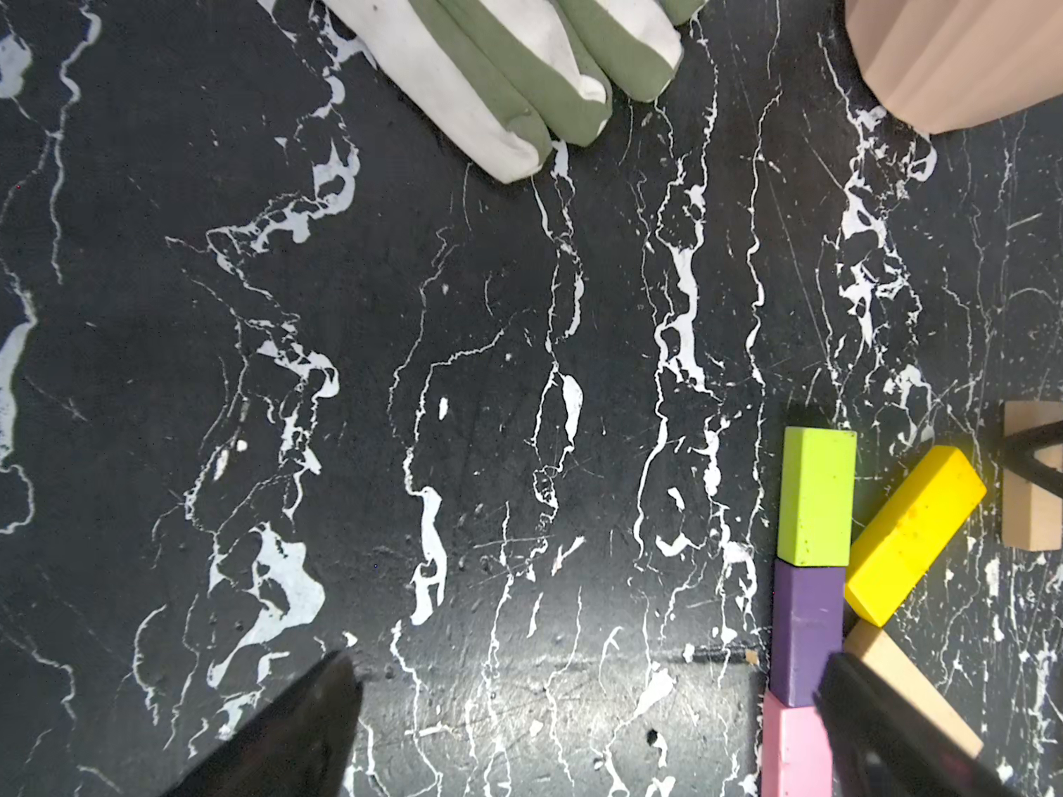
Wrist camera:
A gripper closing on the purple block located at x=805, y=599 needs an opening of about 3 cm.
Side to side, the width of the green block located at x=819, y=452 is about 3 cm.
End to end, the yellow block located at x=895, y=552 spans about 9 cm.
